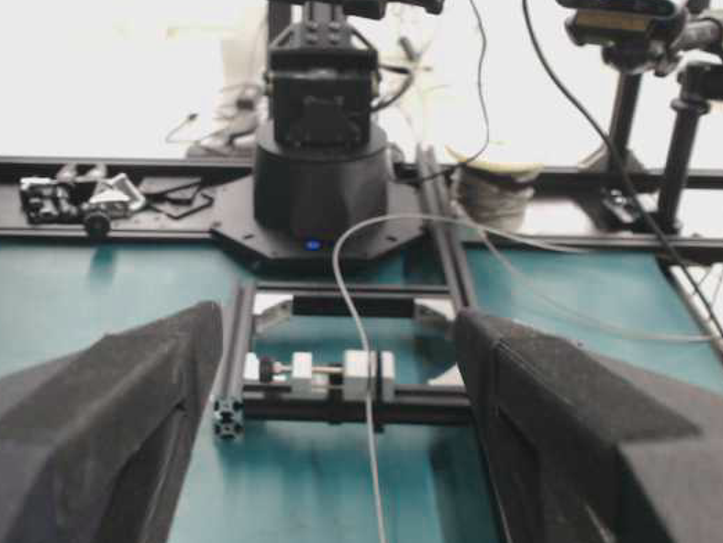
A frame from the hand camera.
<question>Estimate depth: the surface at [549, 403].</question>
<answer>~0.115 m</answer>
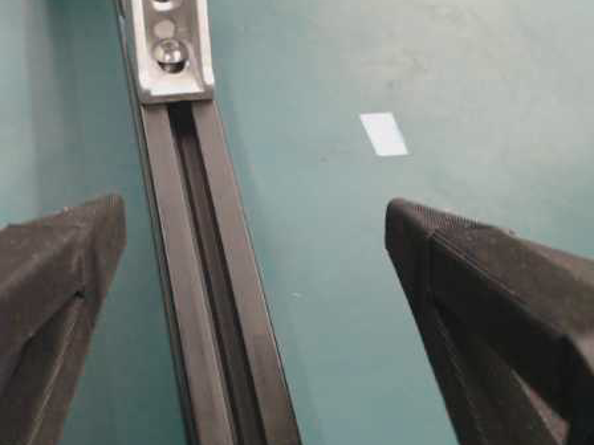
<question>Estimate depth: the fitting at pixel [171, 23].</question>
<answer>~0.212 m</answer>
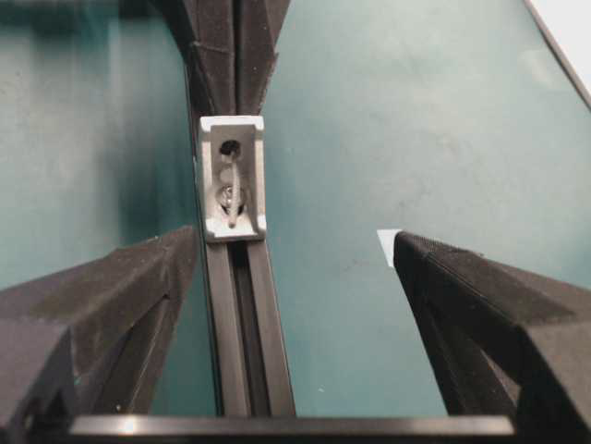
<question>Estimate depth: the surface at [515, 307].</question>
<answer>~0.099 m</answer>
